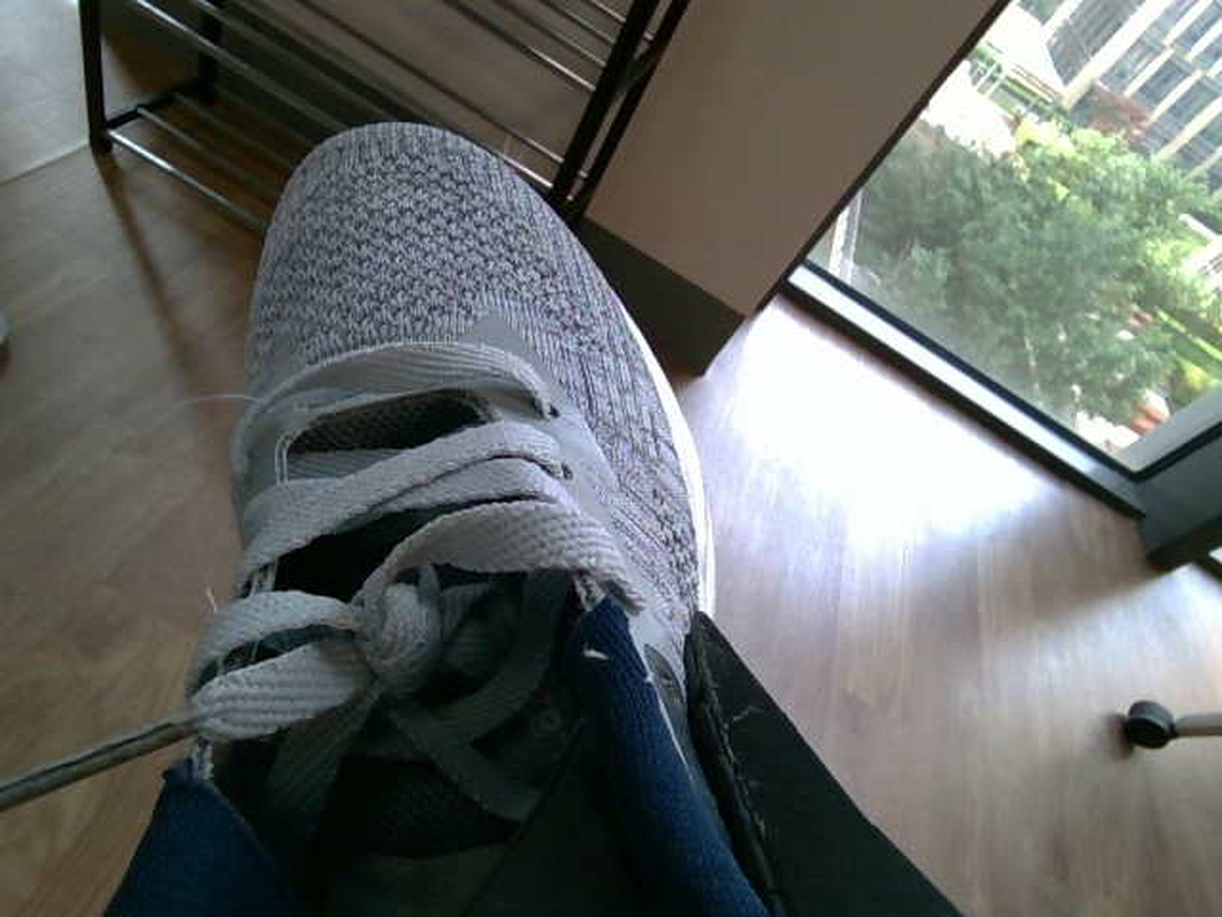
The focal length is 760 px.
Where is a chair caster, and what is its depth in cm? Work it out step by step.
Location: (1152, 725)
Edge pixels: (1125, 725), (1175, 725)
Span in the image = 1175 - 1125 = 50 px
True span ≈ 7.1 cm
Depth = focal length × true span / span in the image = 760 × 7.1 / 50 = 107.9 cm
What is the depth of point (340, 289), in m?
0.137
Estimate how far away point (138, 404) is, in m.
0.725
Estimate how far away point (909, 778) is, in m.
0.852
